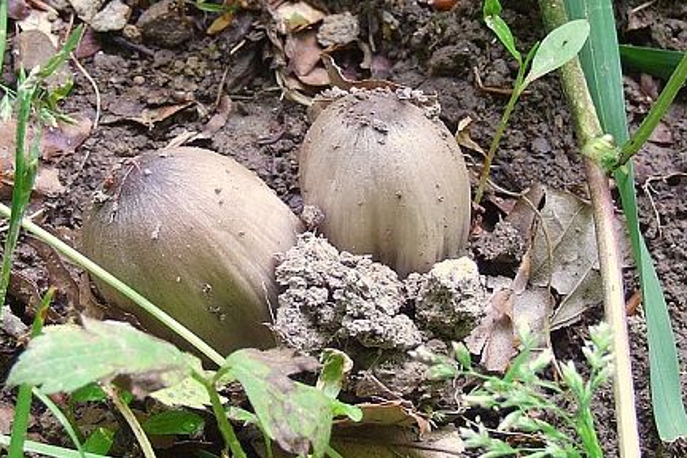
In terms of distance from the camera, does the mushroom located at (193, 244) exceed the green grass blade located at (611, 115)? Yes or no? No.
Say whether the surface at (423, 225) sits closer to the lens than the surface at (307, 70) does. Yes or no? Yes.
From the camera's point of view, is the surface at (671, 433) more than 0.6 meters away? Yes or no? No.
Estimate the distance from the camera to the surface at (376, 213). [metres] Around 0.327 meters.
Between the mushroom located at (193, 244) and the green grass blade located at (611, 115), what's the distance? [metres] Around 0.106 meters.
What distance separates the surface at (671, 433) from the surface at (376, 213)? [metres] Around 0.075 meters.
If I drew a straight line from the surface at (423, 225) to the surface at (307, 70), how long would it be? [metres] Around 0.082 meters.
